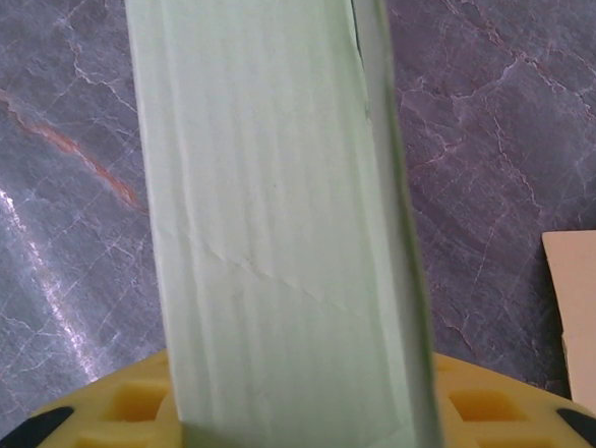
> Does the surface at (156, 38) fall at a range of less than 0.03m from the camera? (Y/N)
N
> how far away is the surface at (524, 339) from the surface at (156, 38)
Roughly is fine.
approx. 0.18m
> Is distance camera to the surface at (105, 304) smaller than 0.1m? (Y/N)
N
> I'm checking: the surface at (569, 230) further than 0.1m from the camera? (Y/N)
Y
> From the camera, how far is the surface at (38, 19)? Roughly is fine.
approx. 0.18m
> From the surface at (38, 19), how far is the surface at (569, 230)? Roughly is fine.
approx. 0.26m
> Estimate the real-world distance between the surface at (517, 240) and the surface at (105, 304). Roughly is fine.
approx. 0.18m
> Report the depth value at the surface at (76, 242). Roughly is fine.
approx. 0.16m
